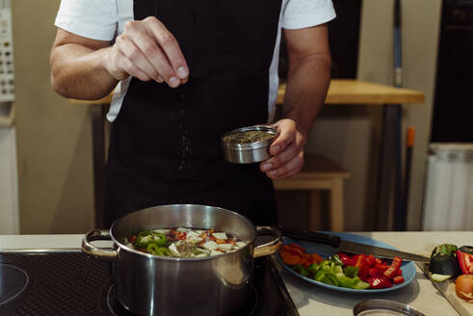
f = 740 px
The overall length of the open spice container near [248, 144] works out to 3.9 inches.
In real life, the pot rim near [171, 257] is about 8.0 inches long.
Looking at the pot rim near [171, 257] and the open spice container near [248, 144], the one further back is the open spice container.
